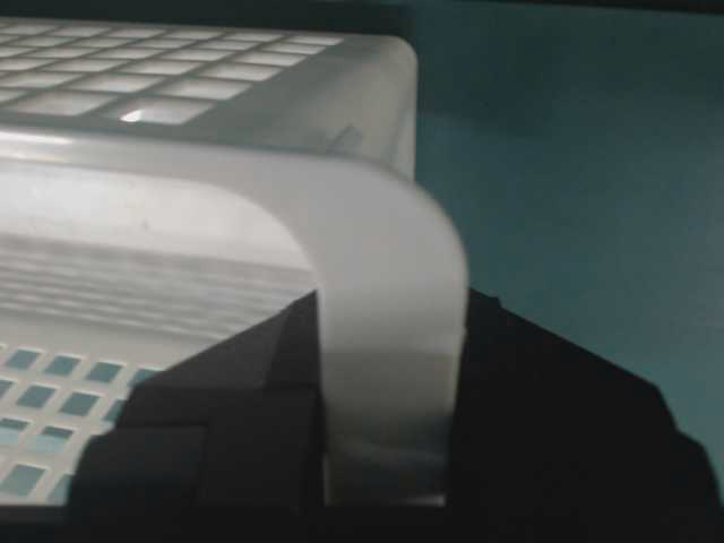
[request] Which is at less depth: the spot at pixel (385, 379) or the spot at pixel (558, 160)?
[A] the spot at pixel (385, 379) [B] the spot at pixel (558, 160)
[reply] A
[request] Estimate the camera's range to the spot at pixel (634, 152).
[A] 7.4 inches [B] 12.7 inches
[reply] A
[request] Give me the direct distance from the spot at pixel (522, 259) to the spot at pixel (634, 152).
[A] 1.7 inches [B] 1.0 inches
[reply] A
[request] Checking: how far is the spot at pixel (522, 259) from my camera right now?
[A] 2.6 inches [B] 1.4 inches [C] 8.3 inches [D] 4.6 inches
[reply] C
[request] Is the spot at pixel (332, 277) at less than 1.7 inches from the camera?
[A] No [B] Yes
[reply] A
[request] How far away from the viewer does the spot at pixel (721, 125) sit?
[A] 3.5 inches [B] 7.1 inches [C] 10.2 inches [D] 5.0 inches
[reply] B
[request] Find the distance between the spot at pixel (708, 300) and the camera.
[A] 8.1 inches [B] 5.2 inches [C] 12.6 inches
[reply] A
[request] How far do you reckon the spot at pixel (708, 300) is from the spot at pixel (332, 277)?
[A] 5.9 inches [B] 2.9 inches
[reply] A
